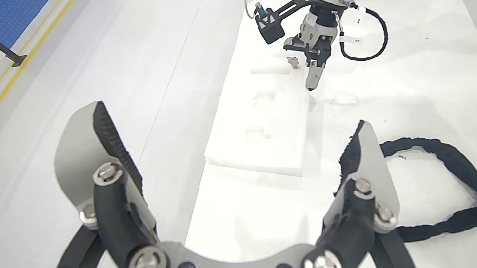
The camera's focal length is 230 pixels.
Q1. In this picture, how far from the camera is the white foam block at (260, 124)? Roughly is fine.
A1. I'd estimate 498mm.

